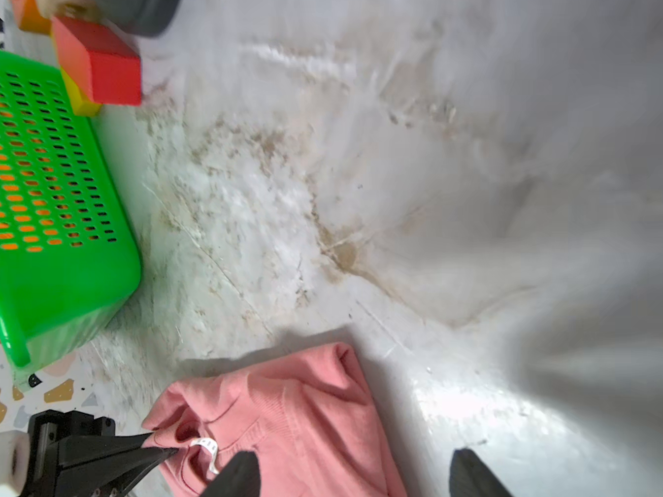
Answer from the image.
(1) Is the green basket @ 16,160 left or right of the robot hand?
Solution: left
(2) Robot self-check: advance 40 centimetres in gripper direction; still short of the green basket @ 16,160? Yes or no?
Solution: no
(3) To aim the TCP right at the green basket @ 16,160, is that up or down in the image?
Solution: up
